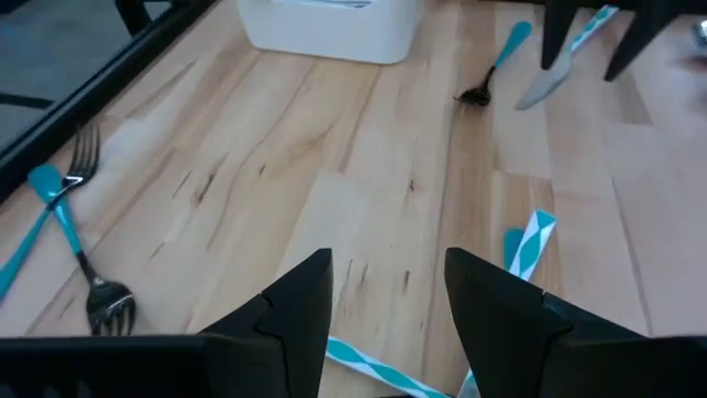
If this photo were rotated a quarter turn clockwise, would the teal-handled spoon at (477, 95) end up below or above the teal-handled fork at (86, 144)?
below
Counting objects from the left edge of the photo, would the teal-handled fork at (86, 144) be counted before the teal-handled spoon at (477, 95)?
yes
